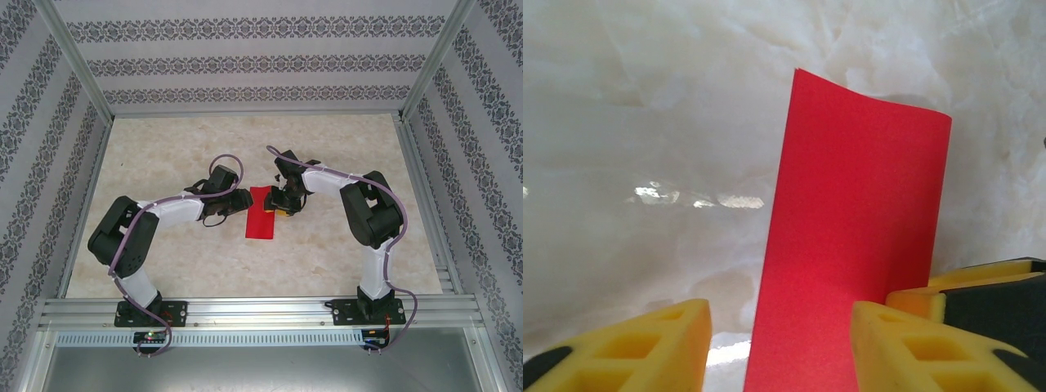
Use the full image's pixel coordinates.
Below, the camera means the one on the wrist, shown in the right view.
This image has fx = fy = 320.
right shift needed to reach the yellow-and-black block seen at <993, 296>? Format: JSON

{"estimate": true}

